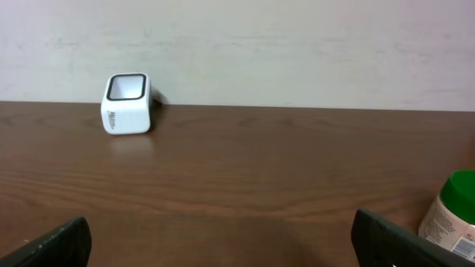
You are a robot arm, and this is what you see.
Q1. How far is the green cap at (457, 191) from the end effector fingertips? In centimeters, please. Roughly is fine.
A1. About 27 centimeters from the green cap at (457, 191).

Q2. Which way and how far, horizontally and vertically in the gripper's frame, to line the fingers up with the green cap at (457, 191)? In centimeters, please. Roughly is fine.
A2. Go 23 centimeters right and 7 centimeters down.

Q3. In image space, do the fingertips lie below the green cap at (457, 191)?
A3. Yes.

